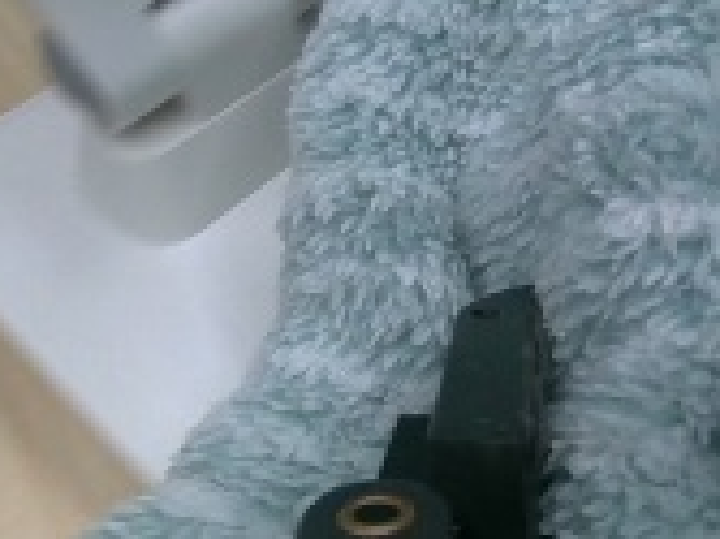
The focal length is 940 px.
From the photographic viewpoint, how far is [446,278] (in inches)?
4.03

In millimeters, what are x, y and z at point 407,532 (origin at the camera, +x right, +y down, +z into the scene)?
(3, 18, 66)

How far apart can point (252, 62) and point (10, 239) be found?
0.057m

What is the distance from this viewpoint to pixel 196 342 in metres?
0.146

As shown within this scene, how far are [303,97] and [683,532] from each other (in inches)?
2.57

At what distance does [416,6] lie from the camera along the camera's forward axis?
0.109 m

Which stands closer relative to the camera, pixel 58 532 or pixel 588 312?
pixel 588 312

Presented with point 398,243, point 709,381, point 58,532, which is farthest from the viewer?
point 58,532

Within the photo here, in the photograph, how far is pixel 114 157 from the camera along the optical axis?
0.446 feet

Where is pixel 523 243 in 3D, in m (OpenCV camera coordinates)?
(0.017, -0.003, 0.098)

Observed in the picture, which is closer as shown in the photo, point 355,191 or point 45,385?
point 355,191

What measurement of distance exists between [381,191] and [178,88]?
0.122 feet

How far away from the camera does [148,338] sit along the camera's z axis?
14.8 cm

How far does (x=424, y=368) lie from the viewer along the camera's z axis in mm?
98

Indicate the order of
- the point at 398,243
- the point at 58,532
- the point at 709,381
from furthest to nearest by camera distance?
the point at 58,532
the point at 398,243
the point at 709,381

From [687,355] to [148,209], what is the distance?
0.090 meters

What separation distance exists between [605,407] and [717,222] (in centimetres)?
2.1

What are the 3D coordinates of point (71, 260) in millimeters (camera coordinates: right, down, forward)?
(-43, -1, 157)

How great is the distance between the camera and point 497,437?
0.069 m

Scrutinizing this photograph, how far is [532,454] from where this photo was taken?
0.073 metres

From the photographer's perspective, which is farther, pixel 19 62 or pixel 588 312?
pixel 19 62

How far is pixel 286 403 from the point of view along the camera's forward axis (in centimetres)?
10.0
